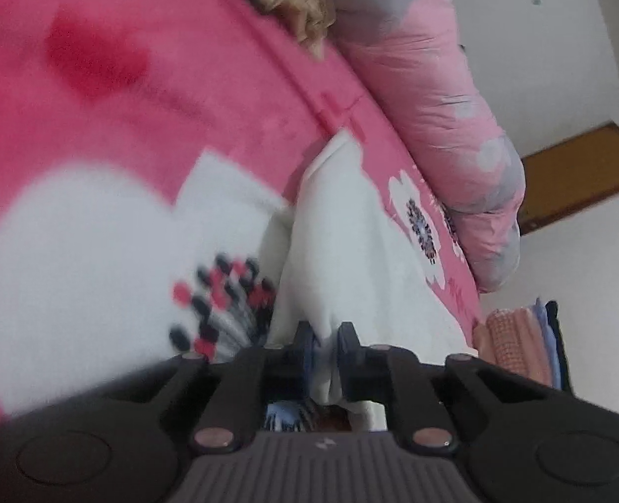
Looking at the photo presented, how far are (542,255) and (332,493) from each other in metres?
2.308

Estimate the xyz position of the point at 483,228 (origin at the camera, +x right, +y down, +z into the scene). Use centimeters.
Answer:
(51.2, -6.7, 100.2)

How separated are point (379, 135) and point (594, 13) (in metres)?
2.720

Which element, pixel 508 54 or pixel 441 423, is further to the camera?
pixel 508 54

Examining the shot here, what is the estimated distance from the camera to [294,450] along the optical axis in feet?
0.201

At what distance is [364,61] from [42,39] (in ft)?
2.009

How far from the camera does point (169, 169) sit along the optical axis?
14.0cm

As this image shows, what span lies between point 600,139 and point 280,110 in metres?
3.059

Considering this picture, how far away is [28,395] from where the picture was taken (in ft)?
0.214

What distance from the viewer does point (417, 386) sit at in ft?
0.262

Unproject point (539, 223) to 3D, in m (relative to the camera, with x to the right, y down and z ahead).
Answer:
(1.486, -0.176, 2.053)

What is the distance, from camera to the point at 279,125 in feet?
0.869

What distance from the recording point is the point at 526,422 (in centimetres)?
6.0

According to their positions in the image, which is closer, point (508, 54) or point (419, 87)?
point (419, 87)

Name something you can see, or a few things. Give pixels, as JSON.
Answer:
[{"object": "white cloth garment", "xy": [346, 242]}]

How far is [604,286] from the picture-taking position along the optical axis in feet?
4.877

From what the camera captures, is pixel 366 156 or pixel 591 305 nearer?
pixel 366 156

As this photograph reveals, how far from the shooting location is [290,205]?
0.227 meters
